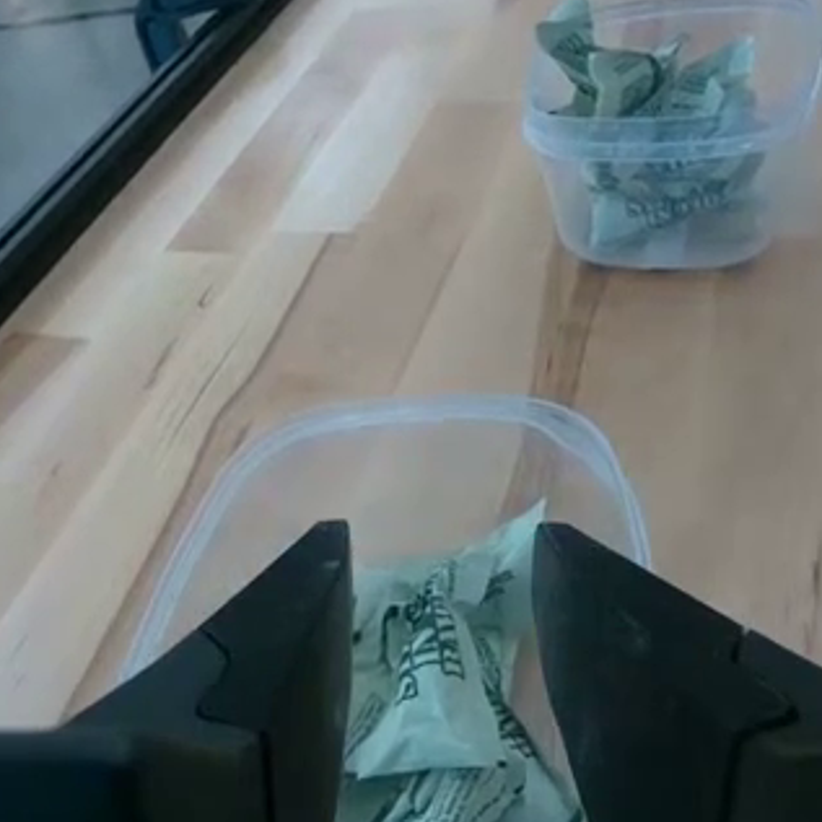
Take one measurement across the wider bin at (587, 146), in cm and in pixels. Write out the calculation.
True size: about 7.6 cm
Opposite edges: (525, 128), (805, 128)
Size in the image = 805 - 525 = 280 px
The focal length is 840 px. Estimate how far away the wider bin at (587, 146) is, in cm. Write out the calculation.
Depth = focal length * true size / size in the image = 840 * 7.6 / 280 = 22.8 cm
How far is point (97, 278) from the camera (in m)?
0.351
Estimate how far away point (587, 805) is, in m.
0.087
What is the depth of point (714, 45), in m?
0.266
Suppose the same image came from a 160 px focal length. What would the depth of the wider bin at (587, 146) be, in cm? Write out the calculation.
Depth = focal length * true size / size in the image = 160 * 7.6 / 280 = 4.3 cm
